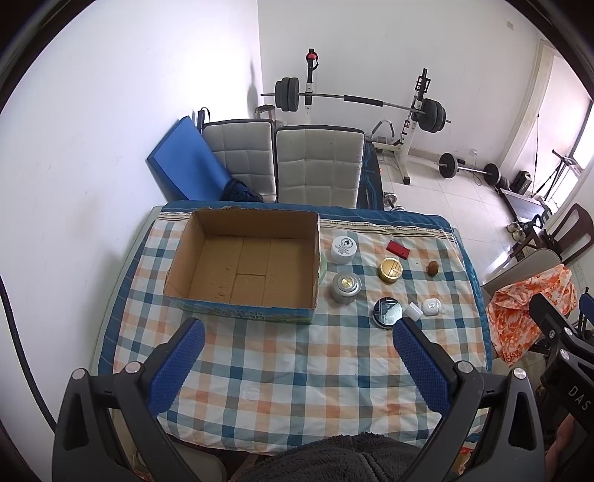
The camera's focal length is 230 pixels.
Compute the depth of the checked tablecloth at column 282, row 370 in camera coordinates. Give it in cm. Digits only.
44.7
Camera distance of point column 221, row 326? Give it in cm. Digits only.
50.1
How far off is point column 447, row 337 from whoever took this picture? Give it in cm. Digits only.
46.7
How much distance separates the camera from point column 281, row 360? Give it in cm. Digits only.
46.0
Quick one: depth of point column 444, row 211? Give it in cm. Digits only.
174.9
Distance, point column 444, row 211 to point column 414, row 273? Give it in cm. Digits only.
159.8
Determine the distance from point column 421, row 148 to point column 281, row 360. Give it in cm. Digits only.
265.3
